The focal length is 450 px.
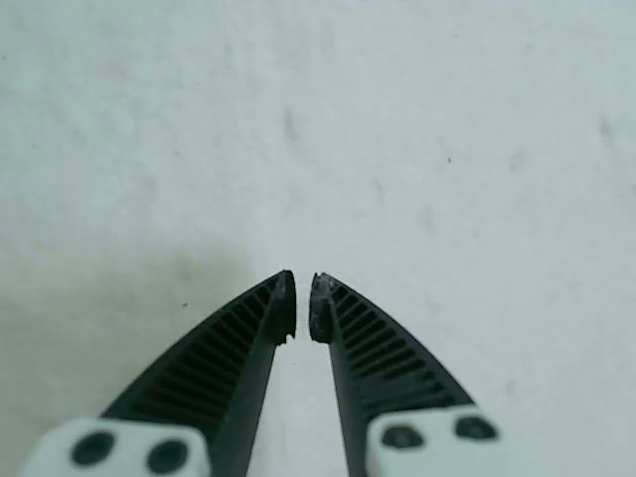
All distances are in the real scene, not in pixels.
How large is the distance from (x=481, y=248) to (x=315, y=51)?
0.336ft

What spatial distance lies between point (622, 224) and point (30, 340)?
24.5 centimetres

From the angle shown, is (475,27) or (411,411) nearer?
(411,411)

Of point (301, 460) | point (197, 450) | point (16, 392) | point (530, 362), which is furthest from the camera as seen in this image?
point (530, 362)

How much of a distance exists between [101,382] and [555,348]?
175 millimetres

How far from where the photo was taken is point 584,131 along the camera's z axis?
0.214m

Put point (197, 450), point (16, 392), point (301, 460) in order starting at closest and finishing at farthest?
point (197, 450) → point (16, 392) → point (301, 460)

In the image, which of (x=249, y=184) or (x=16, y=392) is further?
(x=249, y=184)

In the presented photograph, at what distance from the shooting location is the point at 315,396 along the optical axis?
6.04 inches

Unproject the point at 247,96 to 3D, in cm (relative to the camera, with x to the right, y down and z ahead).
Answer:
(-2.2, -4.7, 15.8)

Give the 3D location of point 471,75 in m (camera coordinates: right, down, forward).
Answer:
(0.068, -0.067, 0.194)

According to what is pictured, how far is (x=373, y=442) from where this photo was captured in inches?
2.87

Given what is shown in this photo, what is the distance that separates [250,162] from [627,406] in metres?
0.199

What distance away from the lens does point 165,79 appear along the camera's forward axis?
148 millimetres

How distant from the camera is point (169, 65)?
149mm

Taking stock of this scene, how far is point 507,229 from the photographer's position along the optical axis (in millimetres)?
191

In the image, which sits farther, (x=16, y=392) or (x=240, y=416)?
(x=16, y=392)

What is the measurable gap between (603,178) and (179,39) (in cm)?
19.7

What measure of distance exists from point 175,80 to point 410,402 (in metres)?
0.122

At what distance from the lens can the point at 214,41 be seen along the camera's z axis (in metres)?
0.156

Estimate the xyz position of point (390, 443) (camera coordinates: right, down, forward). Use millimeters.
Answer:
(13, 35, 74)

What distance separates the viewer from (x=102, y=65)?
142 mm

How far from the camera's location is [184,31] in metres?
0.152
